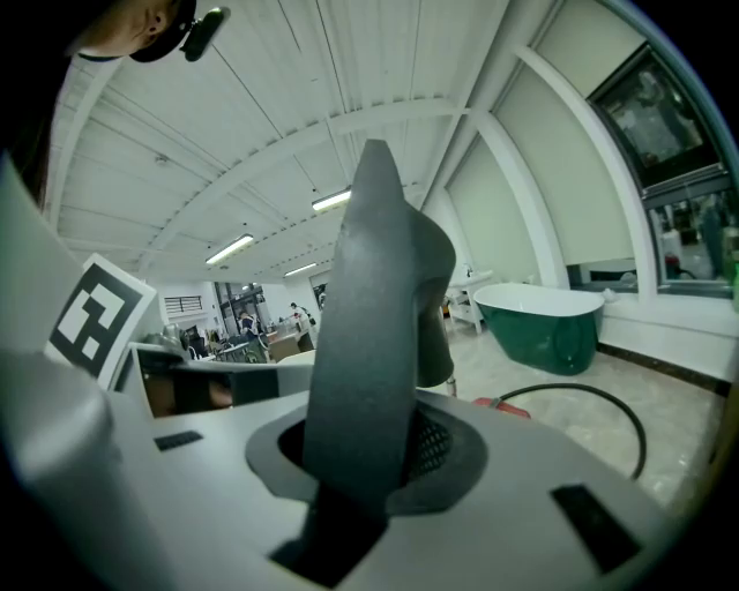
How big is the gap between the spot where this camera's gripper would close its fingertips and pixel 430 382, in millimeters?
51

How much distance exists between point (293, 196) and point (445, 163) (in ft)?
8.189

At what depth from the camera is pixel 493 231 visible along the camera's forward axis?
6.709 feet

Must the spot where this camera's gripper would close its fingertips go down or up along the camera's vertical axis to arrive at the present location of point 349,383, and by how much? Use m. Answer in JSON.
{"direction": "up", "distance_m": 0.022}

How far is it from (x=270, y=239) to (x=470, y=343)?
13.547ft

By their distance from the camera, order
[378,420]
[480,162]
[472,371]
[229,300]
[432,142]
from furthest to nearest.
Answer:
1. [229,300]
2. [432,142]
3. [480,162]
4. [472,371]
5. [378,420]

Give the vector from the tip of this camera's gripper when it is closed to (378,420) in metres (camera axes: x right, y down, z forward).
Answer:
(0.010, -0.008, -0.051)

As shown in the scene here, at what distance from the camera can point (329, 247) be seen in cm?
459.6

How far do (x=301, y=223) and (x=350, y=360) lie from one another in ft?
12.486

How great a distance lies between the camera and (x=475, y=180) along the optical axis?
200.2 centimetres

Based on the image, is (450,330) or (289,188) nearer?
(289,188)

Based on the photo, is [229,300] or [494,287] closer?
[494,287]

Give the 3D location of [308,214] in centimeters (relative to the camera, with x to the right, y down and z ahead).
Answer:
(-118.1, -160.5, 304.7)

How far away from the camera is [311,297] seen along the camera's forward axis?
15.708 feet

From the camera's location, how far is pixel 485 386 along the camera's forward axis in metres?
1.194

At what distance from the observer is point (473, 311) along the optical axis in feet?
7.205

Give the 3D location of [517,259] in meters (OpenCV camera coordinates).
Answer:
(1.809, -0.478, 1.747)

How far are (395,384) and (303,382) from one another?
9.1cm

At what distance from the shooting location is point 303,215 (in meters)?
3.011

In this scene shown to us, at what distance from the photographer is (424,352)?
4.32 inches

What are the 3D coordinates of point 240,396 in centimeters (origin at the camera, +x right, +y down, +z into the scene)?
(-8.3, 6.3, 8.7)

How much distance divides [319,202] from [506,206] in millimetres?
2496

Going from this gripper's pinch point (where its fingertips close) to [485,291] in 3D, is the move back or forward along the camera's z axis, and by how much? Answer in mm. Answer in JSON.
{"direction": "forward", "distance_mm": 1659}

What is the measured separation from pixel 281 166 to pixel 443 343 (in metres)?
2.604

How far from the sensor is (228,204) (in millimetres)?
1919

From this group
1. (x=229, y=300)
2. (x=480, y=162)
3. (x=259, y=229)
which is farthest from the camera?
(x=229, y=300)

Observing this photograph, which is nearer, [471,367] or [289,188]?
[471,367]
